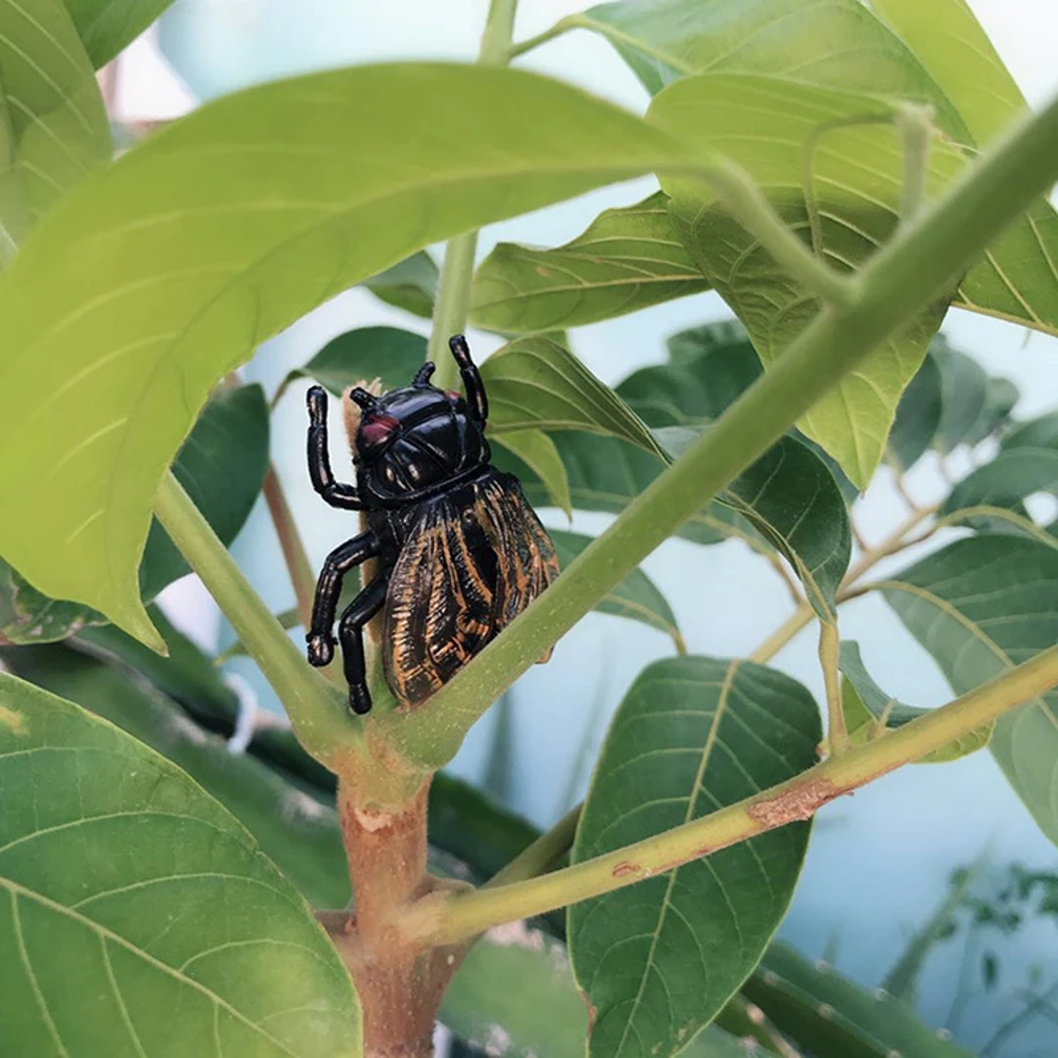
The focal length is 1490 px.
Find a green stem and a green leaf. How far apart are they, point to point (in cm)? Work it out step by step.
Green stem: at (258, 630), depth ≈ 24.4 cm
Green leaf: at (840, 229), depth ≈ 23.8 cm
Difference across the image ≈ 11.4 cm
Depth difference = 24.4 - 23.8 = 0.6 cm
Total distance = sqrt(difference across the image^2 + depth difference^2) = sqrt(11.4^2 + 0.6^2) = 11.4 cm
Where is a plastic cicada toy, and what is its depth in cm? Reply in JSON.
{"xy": [425, 536], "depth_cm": 24.7}
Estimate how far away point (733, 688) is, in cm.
32.7
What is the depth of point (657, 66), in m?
0.280
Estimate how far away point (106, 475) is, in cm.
19.9
